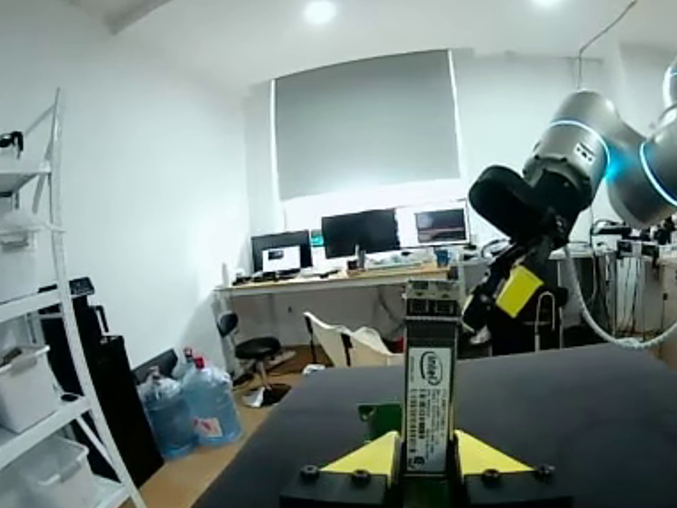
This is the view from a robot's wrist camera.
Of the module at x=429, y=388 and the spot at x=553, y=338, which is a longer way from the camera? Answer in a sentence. The spot at x=553, y=338 sits farther back.
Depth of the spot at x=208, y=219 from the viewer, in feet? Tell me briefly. Approximately 9.5 feet.
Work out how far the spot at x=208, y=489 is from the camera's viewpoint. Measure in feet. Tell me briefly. About 1.2 feet from the camera.
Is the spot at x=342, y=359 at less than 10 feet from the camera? Yes.
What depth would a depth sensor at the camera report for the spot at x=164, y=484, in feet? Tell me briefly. Somewhere near 4.7 feet.
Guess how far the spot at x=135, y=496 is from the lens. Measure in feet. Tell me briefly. Roughly 3.9 feet from the viewpoint.
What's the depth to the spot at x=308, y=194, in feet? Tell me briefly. Depth: 10.9 feet.
